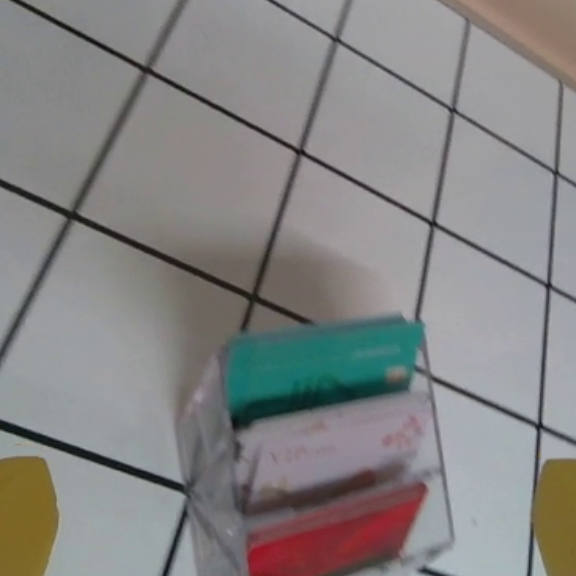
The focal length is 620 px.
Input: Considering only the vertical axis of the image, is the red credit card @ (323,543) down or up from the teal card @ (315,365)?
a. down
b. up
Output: a.
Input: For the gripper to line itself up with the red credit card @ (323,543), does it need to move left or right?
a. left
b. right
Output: b.
